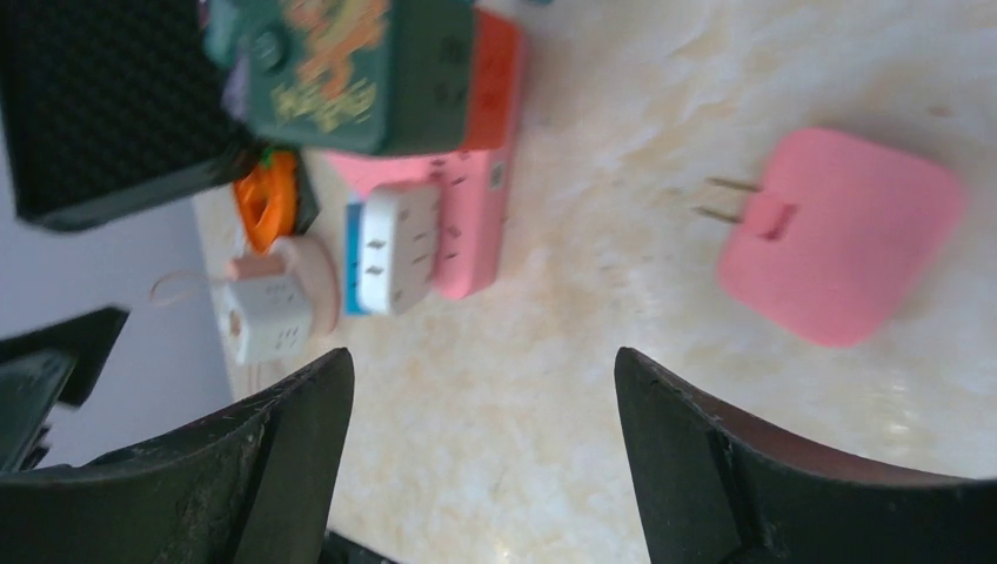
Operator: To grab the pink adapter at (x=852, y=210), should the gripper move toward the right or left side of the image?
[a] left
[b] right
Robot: [b]
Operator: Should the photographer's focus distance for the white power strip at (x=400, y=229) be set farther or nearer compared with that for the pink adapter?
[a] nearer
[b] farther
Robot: [b]
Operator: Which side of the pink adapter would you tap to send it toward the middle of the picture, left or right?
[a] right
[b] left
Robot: [a]
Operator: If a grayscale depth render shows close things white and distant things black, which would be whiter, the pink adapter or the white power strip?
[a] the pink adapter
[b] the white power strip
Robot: [a]
